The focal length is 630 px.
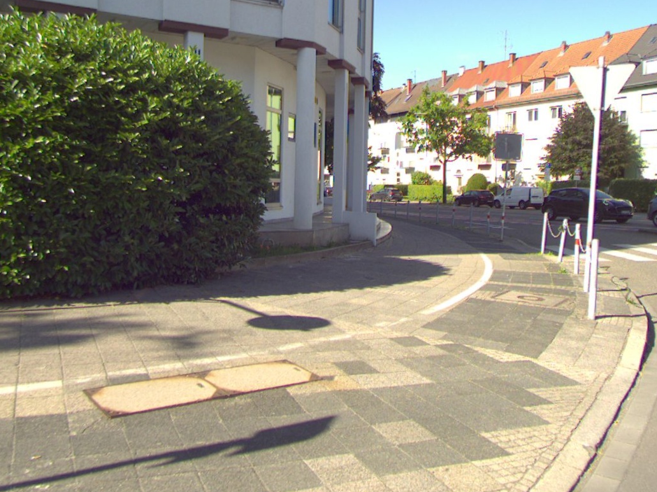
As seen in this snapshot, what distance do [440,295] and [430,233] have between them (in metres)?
11.0

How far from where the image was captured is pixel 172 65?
7.41 meters

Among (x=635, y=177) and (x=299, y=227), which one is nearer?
(x=299, y=227)

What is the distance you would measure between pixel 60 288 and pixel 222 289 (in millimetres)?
1917

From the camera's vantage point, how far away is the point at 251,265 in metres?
9.85

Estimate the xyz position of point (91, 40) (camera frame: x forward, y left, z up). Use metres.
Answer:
(6.98, 2.76, 2.29)

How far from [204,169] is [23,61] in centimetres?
238

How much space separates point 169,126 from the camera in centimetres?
737

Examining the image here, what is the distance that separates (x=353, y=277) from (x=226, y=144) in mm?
2717

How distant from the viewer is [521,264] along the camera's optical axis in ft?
39.0

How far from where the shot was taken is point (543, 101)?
65427 mm

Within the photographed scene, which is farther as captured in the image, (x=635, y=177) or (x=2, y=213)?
(x=635, y=177)

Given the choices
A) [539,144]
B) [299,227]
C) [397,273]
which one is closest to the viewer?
[397,273]

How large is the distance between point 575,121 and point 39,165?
5620cm

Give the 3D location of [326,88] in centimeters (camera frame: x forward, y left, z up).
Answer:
(1932, 8, 468)

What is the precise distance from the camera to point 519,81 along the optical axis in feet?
226

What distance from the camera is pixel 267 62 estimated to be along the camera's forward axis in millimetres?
13403

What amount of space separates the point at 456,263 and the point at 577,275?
2058 millimetres

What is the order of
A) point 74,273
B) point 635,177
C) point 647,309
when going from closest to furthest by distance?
1. point 74,273
2. point 647,309
3. point 635,177

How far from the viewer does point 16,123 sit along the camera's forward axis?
6267 mm

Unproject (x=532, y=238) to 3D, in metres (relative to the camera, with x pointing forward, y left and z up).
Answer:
(20.39, -6.29, 0.27)

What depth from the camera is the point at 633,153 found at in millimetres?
56747

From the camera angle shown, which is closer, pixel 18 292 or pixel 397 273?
pixel 18 292
